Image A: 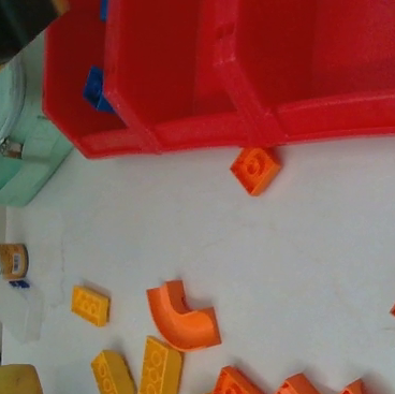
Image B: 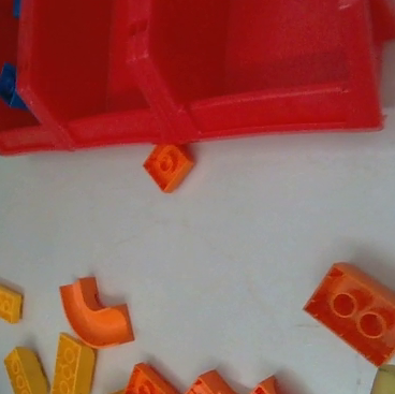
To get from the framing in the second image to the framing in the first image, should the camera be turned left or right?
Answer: left
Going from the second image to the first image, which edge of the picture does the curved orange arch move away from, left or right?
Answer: left
